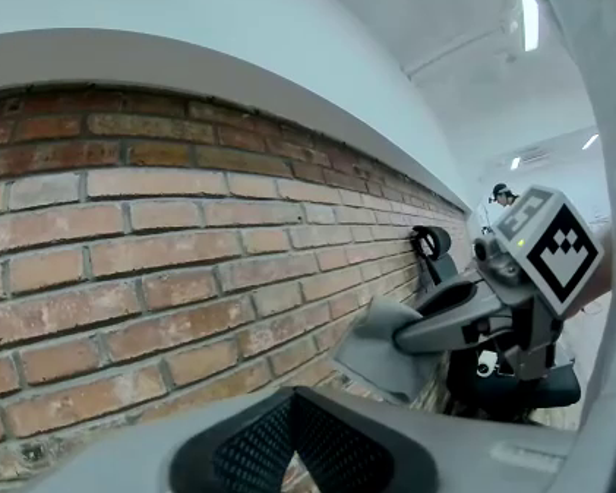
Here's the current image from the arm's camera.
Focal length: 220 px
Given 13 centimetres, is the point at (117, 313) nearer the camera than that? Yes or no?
No
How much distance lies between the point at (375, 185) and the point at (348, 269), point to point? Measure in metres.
About 0.434 metres
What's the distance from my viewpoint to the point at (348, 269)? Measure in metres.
About 0.591 metres
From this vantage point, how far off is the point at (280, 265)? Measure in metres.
About 0.434 metres
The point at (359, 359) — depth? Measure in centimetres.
About 19.5 centimetres
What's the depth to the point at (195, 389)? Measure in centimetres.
About 25.6 centimetres
